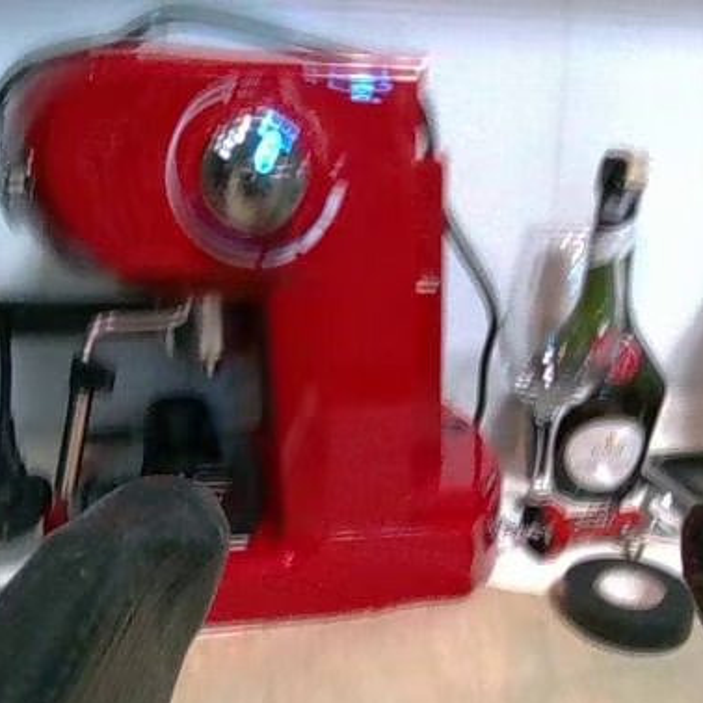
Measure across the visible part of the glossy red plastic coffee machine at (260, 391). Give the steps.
Real span ≈ 27.5 cm
Endpoints: (198, 52), (301, 613)
Apparent span = √((301 - 198)² + (613 - 52)²) = 570 px
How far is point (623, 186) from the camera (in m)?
0.483
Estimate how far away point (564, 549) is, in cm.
47.6
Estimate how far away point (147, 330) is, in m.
0.408
